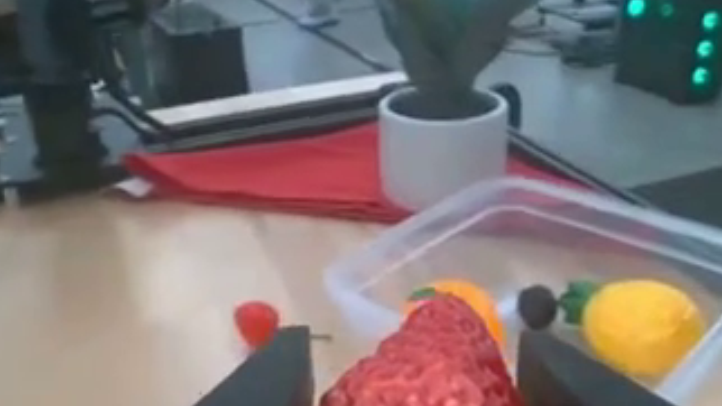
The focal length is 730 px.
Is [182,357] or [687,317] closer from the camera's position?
[687,317]

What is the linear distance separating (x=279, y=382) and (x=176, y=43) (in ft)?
7.946

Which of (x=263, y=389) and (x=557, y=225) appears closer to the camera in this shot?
(x=263, y=389)

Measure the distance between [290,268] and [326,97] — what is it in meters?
0.316

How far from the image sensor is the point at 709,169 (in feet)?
8.483

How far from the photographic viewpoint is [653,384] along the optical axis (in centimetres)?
36.5

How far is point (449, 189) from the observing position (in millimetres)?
545

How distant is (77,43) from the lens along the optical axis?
0.413 meters

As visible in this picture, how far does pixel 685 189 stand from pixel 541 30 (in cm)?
172.6

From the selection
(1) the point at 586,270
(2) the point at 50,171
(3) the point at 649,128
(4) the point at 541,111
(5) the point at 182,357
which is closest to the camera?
(5) the point at 182,357

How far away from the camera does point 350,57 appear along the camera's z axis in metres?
3.836

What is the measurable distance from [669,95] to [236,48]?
1.986 meters

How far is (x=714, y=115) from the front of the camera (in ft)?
10.054

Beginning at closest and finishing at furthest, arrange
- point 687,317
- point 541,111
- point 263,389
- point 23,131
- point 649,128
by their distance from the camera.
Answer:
point 263,389 → point 687,317 → point 23,131 → point 649,128 → point 541,111

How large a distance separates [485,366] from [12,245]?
1.762ft

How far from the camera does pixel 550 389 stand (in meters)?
0.089

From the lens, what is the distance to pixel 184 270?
0.502 meters

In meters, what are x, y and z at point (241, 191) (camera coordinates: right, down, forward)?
(-0.098, -0.008, 0.592)

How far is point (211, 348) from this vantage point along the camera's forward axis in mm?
418

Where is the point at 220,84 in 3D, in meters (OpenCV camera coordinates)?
(-0.477, -0.398, 2.490)

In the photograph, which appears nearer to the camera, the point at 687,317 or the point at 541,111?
the point at 687,317

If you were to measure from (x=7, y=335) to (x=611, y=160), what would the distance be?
2554 mm

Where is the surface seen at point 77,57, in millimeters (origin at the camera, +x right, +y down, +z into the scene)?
(-161, -82, 416)
